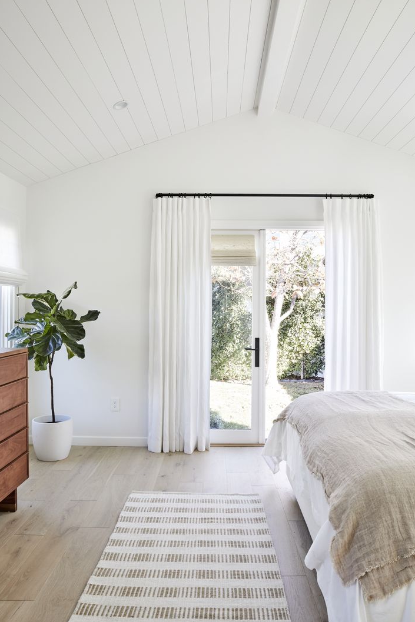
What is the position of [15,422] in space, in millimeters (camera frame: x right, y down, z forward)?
(-1192, 691, 2563)

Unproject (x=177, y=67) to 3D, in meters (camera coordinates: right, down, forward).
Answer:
(-0.21, -1.71, 2.91)

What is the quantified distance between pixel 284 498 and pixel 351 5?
3.12 metres

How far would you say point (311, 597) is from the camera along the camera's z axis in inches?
72.0

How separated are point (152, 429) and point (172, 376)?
51 cm

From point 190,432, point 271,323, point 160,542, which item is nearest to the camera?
point 160,542

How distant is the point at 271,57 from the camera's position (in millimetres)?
2915

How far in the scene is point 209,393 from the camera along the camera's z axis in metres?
3.79

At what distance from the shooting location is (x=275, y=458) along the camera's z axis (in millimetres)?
2896

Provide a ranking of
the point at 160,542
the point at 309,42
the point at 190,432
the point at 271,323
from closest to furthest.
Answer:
the point at 160,542, the point at 309,42, the point at 190,432, the point at 271,323

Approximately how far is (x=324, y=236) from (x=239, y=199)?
851 millimetres

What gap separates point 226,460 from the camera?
3.52m

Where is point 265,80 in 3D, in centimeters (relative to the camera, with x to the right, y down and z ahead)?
(45, -181, 324)

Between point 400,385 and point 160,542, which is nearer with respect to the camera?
point 160,542

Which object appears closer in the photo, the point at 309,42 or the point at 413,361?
the point at 309,42

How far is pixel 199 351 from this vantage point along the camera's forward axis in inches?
148

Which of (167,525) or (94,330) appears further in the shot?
(94,330)

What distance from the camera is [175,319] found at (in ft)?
12.3

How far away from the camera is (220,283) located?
12.9 ft

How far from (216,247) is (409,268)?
5.92ft

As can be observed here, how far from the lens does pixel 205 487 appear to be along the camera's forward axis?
2.99 meters

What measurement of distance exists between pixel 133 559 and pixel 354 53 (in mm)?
3415

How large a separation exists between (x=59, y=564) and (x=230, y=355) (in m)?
2.29
